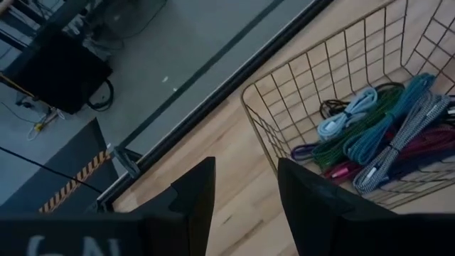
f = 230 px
Straight-line range from the fingertips to the basket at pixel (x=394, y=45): forty-four centimetres.
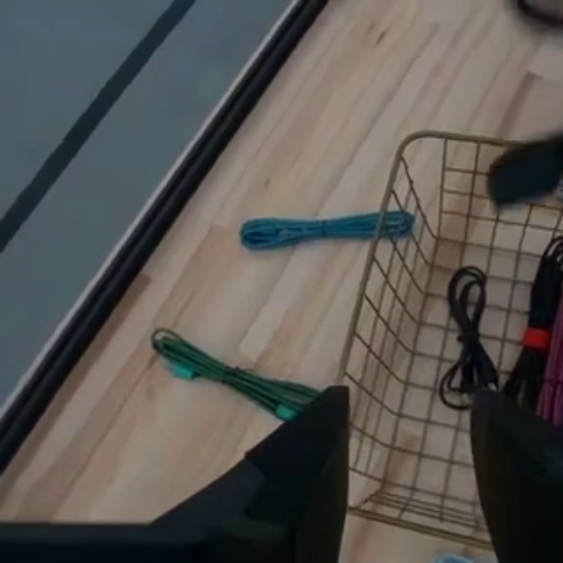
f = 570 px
Straight-line range from the fingertips to the basket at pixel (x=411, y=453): thirty-eight centimetres.
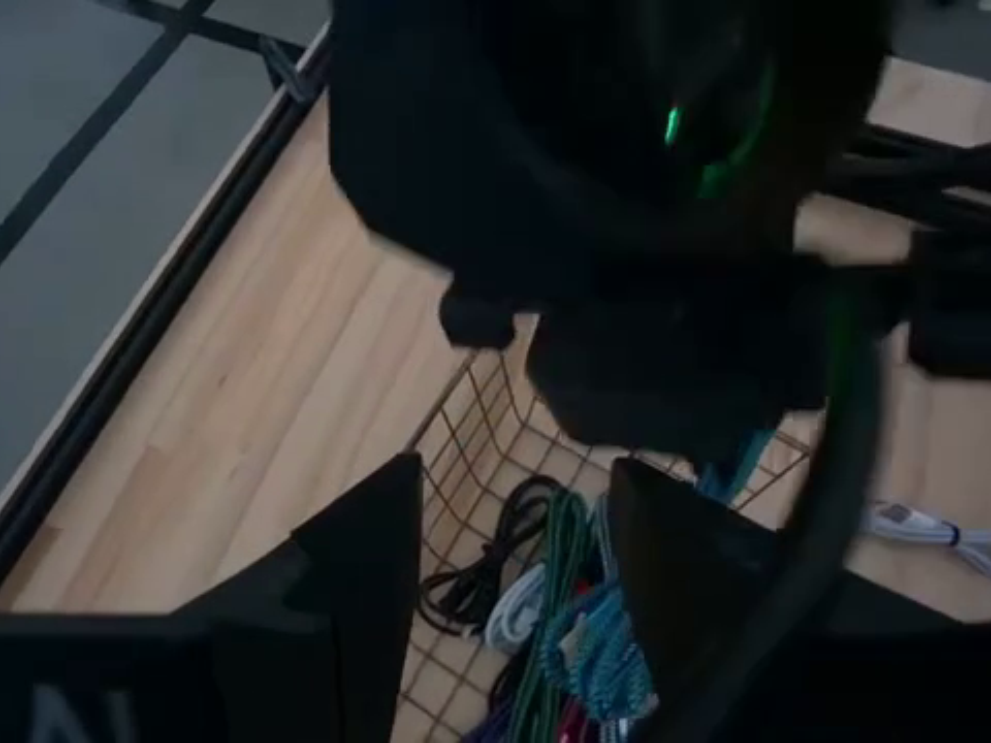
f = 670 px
Straight-line range from the fingertips to the basket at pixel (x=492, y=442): thirty-nine centimetres.
